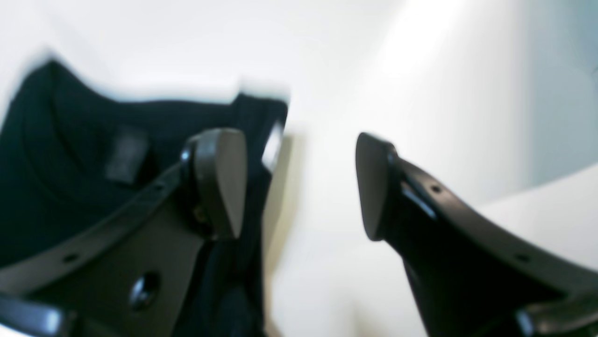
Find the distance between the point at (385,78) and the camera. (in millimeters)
259 mm or so.

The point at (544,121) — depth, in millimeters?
It's roughly 254 mm from the lens.

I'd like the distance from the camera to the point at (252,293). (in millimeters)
Approximately 185 mm.

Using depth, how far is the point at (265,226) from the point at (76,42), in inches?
That's roughly 10.4 in.

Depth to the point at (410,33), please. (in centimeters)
Approximately 27.9 cm.

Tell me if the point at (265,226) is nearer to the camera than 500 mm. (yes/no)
Yes.

